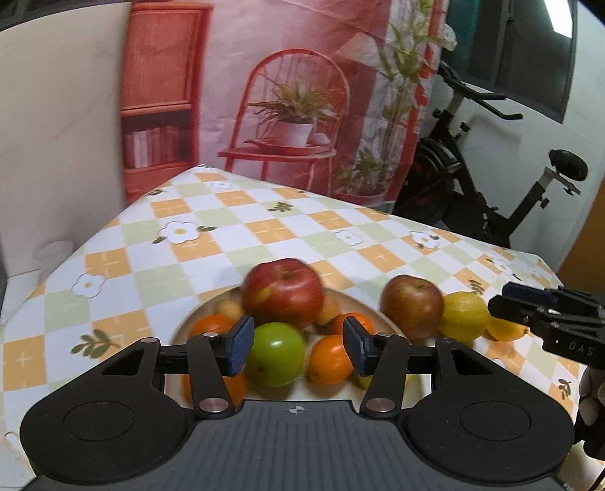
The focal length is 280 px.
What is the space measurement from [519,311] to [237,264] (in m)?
0.280

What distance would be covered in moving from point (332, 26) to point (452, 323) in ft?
2.933

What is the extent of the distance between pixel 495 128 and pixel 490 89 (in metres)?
0.292

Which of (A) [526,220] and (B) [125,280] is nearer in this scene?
(B) [125,280]

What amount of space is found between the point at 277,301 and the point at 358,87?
3.120 ft

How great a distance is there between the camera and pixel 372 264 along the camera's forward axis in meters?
0.362

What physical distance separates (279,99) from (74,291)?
2.476ft

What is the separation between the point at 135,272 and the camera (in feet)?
0.882

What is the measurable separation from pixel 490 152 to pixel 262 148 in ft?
4.044

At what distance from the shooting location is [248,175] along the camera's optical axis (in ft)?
2.834

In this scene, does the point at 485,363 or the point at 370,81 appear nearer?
the point at 485,363

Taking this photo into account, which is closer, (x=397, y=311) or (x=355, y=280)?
(x=397, y=311)

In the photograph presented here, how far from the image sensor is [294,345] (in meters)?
0.187

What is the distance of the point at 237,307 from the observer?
224mm

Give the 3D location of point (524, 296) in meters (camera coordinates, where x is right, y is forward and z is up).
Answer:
(0.213, 0.200, -0.039)

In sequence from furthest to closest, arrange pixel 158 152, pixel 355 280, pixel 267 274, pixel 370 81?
pixel 370 81, pixel 158 152, pixel 355 280, pixel 267 274

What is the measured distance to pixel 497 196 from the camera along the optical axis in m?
1.213

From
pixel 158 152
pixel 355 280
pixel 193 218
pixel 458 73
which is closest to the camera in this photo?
pixel 355 280

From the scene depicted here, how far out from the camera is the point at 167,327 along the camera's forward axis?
223mm

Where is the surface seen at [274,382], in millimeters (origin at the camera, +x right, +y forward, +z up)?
(-15, 178, -86)

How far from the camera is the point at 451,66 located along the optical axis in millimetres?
1272

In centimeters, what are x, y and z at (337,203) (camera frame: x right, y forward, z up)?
(7.5, 50.8, 9.4)

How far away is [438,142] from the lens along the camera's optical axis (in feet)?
3.957
